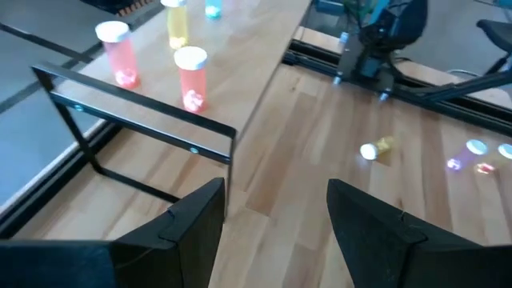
If the white cap at column 190, row 56 were pushed straight toward the red-pink bottle at column 113, row 30, which way would it move from the camera's view, right or left?
left

Suppose a caption reads 'the white cap at column 190, row 56 appears on the right side of the red-pink bottle at column 113, row 30'. Is the caption in error?
no

